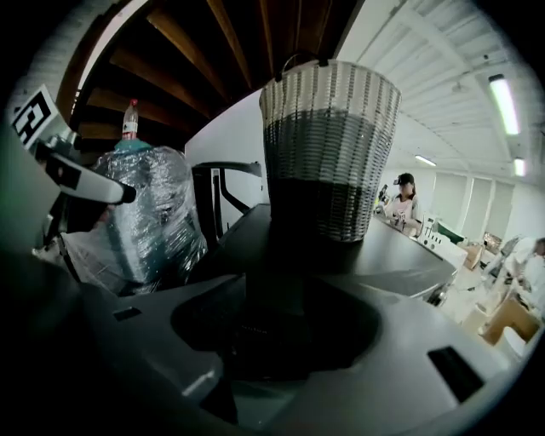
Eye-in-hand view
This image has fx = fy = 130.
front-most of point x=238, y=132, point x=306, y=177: point x=306, y=177
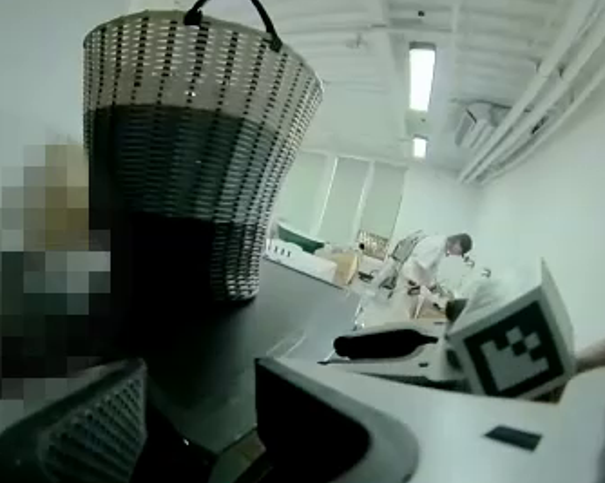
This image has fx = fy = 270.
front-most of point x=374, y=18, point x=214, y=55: point x=214, y=55
